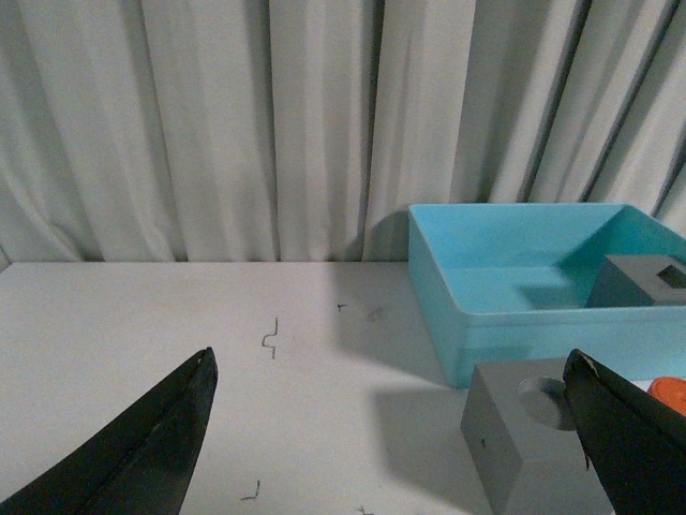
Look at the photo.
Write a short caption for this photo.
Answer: A robot gripper reaches over a pale table with grey blocks and a blue box near a curtain.
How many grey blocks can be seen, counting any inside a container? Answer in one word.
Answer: Two
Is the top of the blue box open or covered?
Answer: Open at the top
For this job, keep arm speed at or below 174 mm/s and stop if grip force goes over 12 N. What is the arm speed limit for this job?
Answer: 174 mm/s
which one is more distant point x=440, y=65 or the round-recess cube at x=531, y=440
Answer: Point x=440, y=65.
How much distance separates the camera from point x=169, y=185?
Answer: Approximately 56.5 centimeters.
